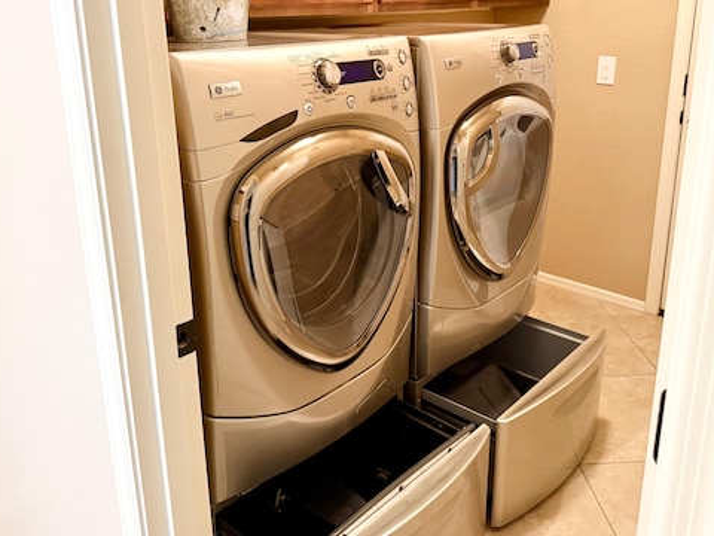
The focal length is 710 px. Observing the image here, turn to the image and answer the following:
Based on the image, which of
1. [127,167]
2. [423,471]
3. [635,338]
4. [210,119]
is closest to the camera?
[127,167]

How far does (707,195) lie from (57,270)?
93cm

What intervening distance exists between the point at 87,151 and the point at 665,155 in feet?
8.39

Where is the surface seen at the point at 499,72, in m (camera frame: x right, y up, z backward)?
(0.36, 0.50, -1.81)

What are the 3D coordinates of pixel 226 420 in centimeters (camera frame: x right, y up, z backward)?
(-26, -30, -141)

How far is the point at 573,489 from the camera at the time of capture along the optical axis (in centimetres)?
210

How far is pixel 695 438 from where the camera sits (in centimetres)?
58

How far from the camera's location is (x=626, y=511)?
200 centimetres

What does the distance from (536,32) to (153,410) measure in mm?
1482

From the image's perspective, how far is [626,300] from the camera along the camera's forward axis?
10.5 ft

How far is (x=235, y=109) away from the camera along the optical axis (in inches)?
48.7

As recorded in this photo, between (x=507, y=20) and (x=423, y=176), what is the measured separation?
6.16 feet

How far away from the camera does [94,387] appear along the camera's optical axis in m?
1.12

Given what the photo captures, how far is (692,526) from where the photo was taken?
603 millimetres

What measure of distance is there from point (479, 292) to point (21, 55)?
133 cm

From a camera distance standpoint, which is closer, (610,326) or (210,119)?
(210,119)

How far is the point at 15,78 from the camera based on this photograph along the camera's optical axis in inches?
40.7

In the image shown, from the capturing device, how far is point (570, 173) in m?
3.22

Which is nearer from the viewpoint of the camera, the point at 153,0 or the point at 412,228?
the point at 153,0

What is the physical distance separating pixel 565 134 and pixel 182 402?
253 centimetres

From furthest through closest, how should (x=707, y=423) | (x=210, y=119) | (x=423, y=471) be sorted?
1. (x=423, y=471)
2. (x=210, y=119)
3. (x=707, y=423)

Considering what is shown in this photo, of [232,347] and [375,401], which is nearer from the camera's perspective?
[232,347]

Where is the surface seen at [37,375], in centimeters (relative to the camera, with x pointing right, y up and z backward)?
(-58, -19, -129)
